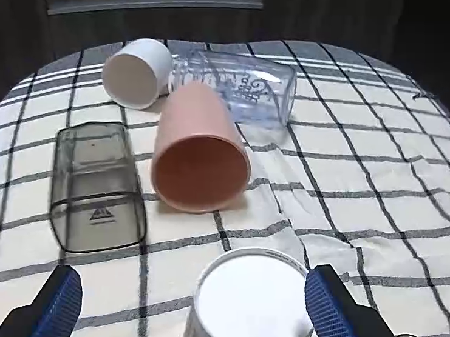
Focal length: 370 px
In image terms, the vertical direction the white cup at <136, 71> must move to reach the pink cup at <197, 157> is down.
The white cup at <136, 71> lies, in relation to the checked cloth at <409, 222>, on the left side of it in the image.
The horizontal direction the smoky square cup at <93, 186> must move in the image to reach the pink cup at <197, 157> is right.
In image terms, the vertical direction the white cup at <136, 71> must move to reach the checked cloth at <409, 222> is down.
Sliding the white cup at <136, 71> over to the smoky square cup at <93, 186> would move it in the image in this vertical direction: down.
